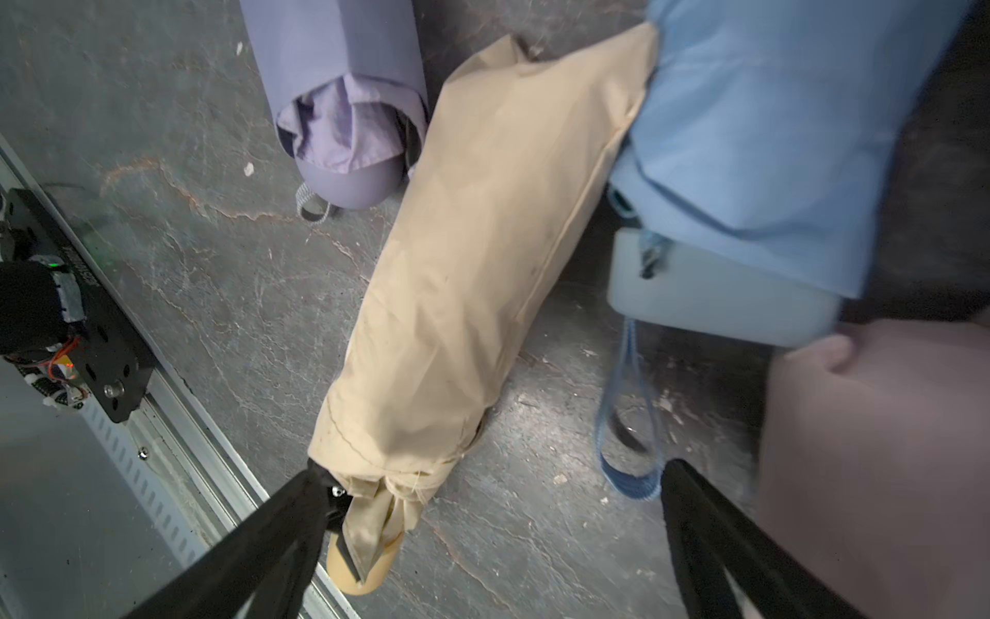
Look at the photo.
the beige umbrella at column 455, row 269 above/below tool axis (wrist cam):
5.0 centimetres up
the beige umbrella at column 455, row 269 approach depth from the jaw tips:
3.1 centimetres
side offset from the gripper to the beige umbrella at column 455, row 269:
1.0 centimetres left
